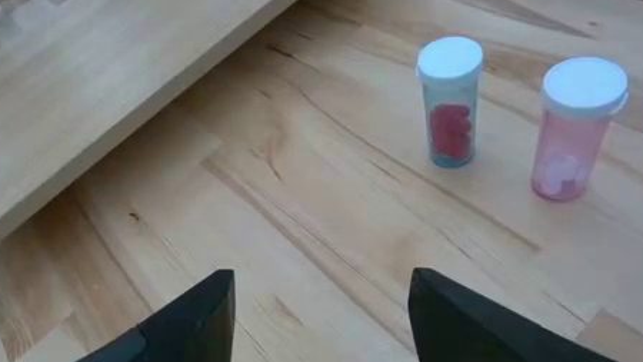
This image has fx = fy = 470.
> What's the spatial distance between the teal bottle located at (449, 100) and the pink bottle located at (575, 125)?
5.0 cm
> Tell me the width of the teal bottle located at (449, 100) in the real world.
2.2 cm
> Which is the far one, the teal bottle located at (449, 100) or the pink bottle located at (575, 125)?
The teal bottle
